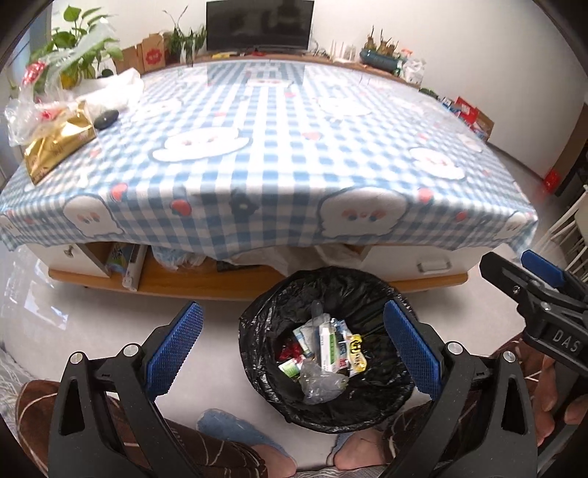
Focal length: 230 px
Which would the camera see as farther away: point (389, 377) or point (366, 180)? Farther: point (389, 377)
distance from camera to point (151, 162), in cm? About 21.2 centimetres.
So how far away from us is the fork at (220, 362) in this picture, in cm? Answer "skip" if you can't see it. skip
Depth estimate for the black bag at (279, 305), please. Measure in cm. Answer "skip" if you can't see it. Roughly 34.9 centimetres.
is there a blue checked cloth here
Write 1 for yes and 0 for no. 1
